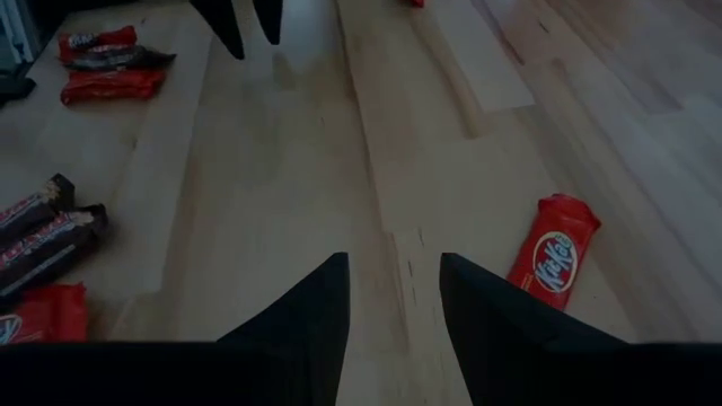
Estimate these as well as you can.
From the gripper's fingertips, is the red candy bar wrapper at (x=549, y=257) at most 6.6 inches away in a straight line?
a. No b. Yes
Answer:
b. Yes
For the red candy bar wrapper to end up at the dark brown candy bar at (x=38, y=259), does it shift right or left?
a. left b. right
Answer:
a. left
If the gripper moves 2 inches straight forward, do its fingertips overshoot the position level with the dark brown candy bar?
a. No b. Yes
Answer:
a. No
